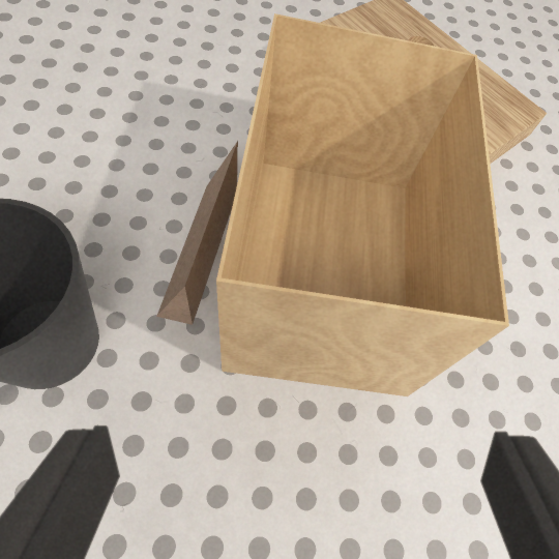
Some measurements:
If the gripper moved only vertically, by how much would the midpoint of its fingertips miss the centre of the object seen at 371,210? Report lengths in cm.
16
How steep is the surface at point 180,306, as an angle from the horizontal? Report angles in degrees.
90
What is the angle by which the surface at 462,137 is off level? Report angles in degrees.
90
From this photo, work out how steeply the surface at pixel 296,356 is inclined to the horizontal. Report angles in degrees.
90
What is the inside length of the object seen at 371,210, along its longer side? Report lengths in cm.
18
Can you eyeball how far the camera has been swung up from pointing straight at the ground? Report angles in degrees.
28
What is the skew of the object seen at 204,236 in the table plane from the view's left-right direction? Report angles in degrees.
77
